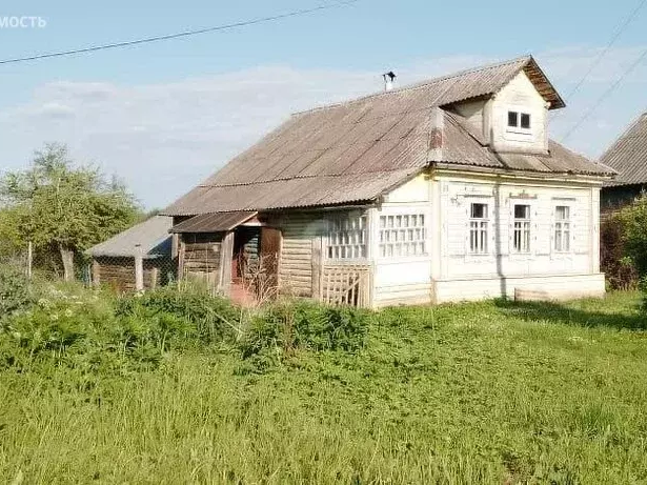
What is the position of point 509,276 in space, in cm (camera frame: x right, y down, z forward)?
(476, 86, 2030)

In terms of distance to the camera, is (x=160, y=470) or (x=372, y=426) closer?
(x=160, y=470)

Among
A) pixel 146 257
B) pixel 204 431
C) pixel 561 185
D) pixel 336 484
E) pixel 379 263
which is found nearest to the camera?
pixel 336 484

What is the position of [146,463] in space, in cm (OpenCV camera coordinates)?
(-126, 159, 591)

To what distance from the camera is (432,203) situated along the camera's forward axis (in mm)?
18851

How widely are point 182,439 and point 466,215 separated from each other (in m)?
13.8

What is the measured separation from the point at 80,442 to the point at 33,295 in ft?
13.4

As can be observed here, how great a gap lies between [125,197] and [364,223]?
21930 mm

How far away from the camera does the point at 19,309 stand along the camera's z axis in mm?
9653

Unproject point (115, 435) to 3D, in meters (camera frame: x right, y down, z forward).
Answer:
(-1.67, 1.55, 6.66)

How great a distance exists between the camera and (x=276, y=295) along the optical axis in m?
18.3

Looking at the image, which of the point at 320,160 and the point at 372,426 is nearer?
the point at 372,426

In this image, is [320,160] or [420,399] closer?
[420,399]

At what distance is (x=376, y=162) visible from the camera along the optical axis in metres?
19.8

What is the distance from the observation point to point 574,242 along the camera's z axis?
21.8m

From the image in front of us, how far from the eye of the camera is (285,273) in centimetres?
2012

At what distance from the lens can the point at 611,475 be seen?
5386 millimetres

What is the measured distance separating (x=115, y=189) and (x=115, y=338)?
98.2ft

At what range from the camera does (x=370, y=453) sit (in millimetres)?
5980

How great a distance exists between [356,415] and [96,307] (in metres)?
5.38

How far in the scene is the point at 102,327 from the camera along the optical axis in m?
9.02

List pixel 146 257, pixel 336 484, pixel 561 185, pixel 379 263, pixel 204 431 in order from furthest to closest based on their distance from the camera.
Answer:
1. pixel 146 257
2. pixel 561 185
3. pixel 379 263
4. pixel 204 431
5. pixel 336 484

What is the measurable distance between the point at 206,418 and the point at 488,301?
12.7m
